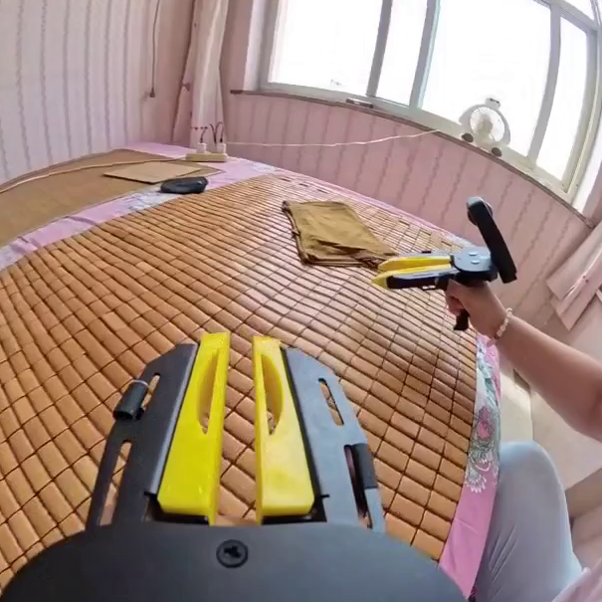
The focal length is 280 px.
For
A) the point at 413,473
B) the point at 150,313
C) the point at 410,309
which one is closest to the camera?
the point at 413,473

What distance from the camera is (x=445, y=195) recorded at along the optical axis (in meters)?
1.546

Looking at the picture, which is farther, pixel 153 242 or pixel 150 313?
pixel 153 242

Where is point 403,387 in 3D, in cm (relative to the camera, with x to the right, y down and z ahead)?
(14.9, 11.7, 37.7)

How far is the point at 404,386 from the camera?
37.9 cm

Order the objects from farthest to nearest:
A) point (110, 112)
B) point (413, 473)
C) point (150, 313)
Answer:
point (110, 112) → point (150, 313) → point (413, 473)

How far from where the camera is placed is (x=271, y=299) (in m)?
0.468

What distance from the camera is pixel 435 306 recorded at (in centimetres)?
57.7

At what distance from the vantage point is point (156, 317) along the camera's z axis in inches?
14.80

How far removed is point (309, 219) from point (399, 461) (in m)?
0.659

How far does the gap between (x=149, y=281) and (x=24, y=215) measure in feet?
2.203

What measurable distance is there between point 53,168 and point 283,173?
48.39 inches

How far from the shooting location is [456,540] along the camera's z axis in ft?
0.709

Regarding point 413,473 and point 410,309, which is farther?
point 410,309

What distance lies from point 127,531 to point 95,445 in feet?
0.859

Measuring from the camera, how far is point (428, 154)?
147.7cm

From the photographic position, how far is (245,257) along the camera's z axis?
567 mm

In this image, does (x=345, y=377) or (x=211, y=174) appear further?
(x=211, y=174)

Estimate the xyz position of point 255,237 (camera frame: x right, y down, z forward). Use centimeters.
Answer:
(-10.4, -15.1, 64.8)

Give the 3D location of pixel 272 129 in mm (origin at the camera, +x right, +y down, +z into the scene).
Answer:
(-147, -1163, 1727)

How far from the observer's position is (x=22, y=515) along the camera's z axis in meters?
0.119

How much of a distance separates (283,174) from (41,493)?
1.297m

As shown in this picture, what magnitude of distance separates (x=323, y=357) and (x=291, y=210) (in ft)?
1.823
